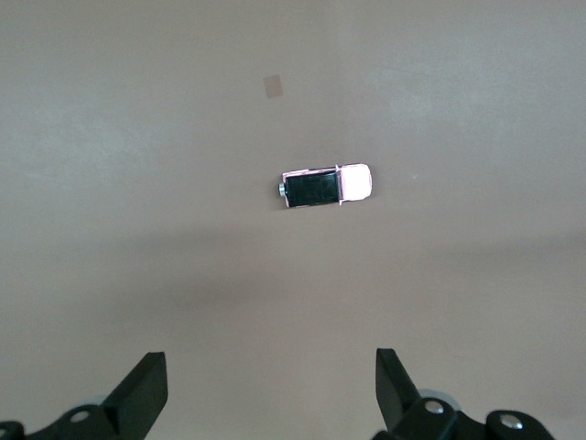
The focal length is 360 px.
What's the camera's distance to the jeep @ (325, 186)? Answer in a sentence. Its depth is about 50.4 cm.
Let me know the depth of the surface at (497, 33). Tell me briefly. 47.4 cm from the camera.
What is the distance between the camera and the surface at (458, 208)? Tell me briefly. Approximately 52.4 cm.
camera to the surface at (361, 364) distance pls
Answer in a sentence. That's 58.2 cm.
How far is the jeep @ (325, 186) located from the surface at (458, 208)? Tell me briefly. Looks like 20.2 cm.
